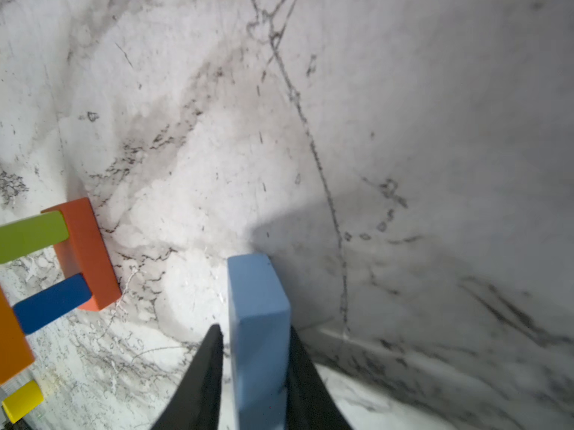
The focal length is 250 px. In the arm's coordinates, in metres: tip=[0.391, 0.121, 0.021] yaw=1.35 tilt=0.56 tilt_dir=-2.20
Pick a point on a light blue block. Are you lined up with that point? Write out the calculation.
Light blue block: pixel (253, 287)
Where the gripper would land: (260, 324)
Gap right in the picture ≈ 0.007 m (as if seen from straight overhead; perspective puts the point's pixel left of the landing spot)
Gap up in the picture ≈ 0.027 m
Picture right, in the arm's axes = (cos(yaw), sin(yaw)) = (cos(1.35), sin(1.35)) = (0.219, 0.976)
Picture up, in the arm's axes = (-sin(yaw), cos(yaw)) = (-0.976, 0.219)
Move = gap right × picture right + gap up × picture up = 0.007 × (0.219, 0.976) + 0.027 × (-0.976, 0.219) = (-0.025, 0.013) m
Goal = tip + move = (0.391, 0.121) + (-0.025, 0.013) = (0.366, 0.134) m
Distance to move = √((-0.025)² + 0.013²) = 0.028 m
Lined up (within 0.02 m)? 0.028 ≥ 0.02, so no
